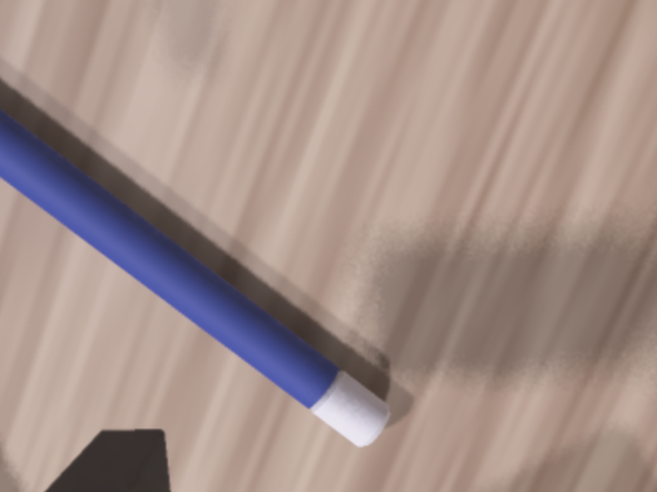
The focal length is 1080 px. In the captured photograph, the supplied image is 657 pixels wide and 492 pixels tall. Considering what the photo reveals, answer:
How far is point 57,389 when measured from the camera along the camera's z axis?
20.5 cm

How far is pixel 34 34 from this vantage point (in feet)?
0.61

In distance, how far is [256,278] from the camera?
194mm

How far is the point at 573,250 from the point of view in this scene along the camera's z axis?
0.612 ft

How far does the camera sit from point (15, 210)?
0.20 m

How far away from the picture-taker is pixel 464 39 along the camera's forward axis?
17.8cm

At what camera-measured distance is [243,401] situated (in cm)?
20.1
